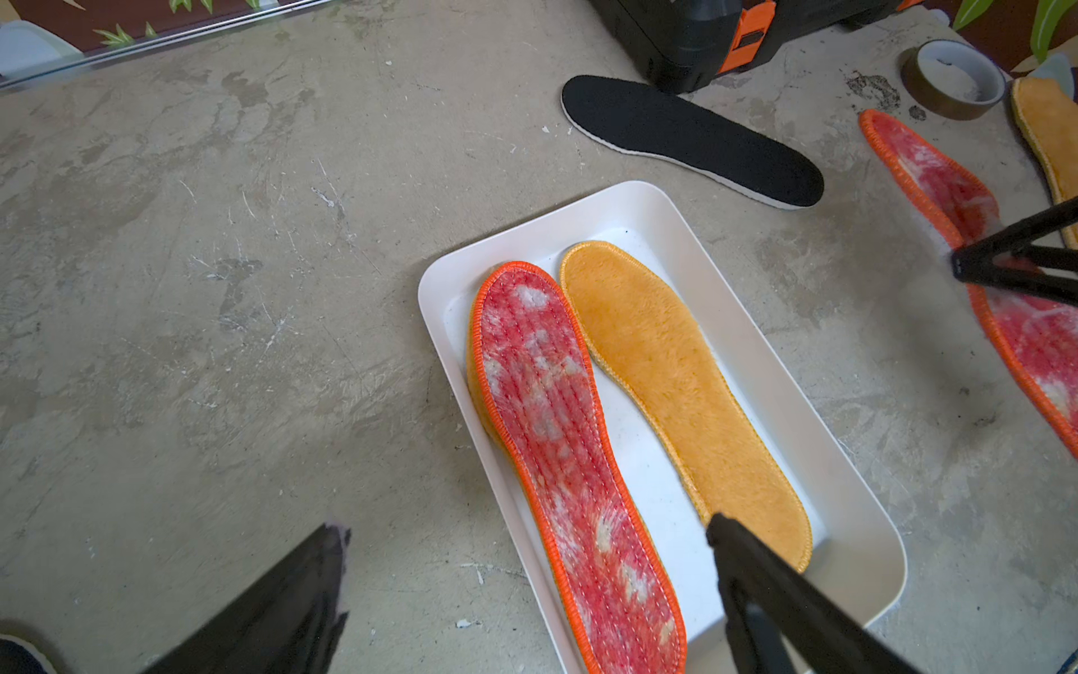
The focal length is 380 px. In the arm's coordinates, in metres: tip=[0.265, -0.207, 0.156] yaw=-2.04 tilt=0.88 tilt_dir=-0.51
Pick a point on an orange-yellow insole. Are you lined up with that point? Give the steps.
Orange-yellow insole: pixel (671, 379)
Spot straight below the gripper: (524, 522)
Gap right in the picture ≈ 0.097 m
Gap up in the picture ≈ 0.080 m
Picture right, in the arm's axes = (cos(yaw), sin(yaw)) = (cos(-2.04), sin(-2.04)) = (-0.452, -0.892)
Picture up, in the arm's axes = (-sin(yaw), cos(yaw)) = (0.892, -0.452)
Move = gap right × picture right + gap up × picture up = 0.097 × (-0.452, -0.892) + 0.080 × (0.892, -0.452) = (0.028, -0.123) m
Target = tip + move = (0.265, -0.207) + (0.028, -0.123) = (0.293, -0.330) m
Length of the move = √(0.028² + (-0.123)²) = 0.126 m
Lined up (within 0.02 m)? 0.126 ≥ 0.02, so no
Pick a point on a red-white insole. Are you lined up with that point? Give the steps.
Red-white insole: pixel (548, 408)
Spot straight below the gripper: (524, 522)
Gap right in the picture ≈ 0.014 m
Gap up in the picture ≈ 0.060 m
Picture right, in the arm's axes = (cos(yaw), sin(yaw)) = (cos(-2.04), sin(-2.04)) = (-0.452, -0.892)
Picture up, in the arm's axes = (-sin(yaw), cos(yaw)) = (0.892, -0.452)
Move = gap right × picture right + gap up × picture up = 0.014 × (-0.452, -0.892) + 0.060 × (0.892, -0.452) = (0.047, -0.040) m
Target = tip + move = (0.265, -0.207) + (0.047, -0.040) = (0.312, -0.247) m
Length of the move = √(0.047² + (-0.040)²) = 0.062 m
Lined up (within 0.02 m)? 0.062 ≥ 0.02, so no
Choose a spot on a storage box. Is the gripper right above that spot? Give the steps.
Storage box: pixel (642, 201)
Spot straight below the gripper: (524, 522)
Gap right in the picture ≈ 0.086 m
Gap up in the picture ≈ 0.202 m
Picture right, in the arm's axes = (cos(yaw), sin(yaw)) = (cos(-2.04), sin(-2.04)) = (-0.452, -0.892)
Picture up, in the arm's axes = (-sin(yaw), cos(yaw)) = (0.892, -0.452)
Move = gap right × picture right + gap up × picture up = 0.086 × (-0.452, -0.892) + 0.202 × (0.892, -0.452) = (0.141, -0.168) m
Target = tip + move = (0.265, -0.207) + (0.141, -0.168) = (0.406, -0.375) m
Length of the move = √(0.141² + (-0.168)²) = 0.219 m
Lined up (within 0.02 m)? 0.219 ≥ 0.02, so no
